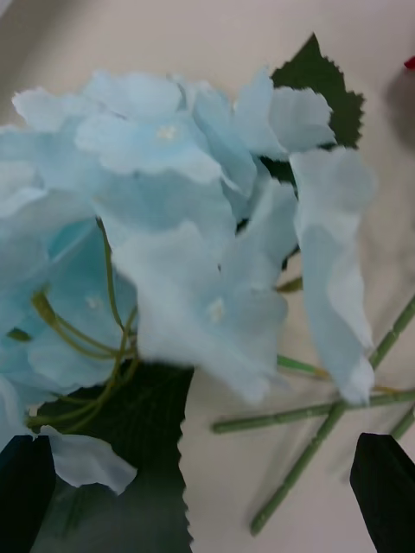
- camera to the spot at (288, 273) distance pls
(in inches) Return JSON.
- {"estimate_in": 6.8}
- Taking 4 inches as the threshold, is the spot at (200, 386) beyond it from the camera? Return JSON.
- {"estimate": true}
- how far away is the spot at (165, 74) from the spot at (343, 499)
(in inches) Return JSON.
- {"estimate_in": 9.5}
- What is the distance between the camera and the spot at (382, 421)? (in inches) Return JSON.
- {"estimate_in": 7.4}
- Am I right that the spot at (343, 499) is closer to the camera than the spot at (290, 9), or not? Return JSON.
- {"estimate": false}
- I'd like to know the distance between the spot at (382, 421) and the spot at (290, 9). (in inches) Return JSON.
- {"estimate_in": 8.6}
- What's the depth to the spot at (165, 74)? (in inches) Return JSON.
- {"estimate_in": 6.1}
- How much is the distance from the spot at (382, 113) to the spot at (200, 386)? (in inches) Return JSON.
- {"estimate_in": 6.6}
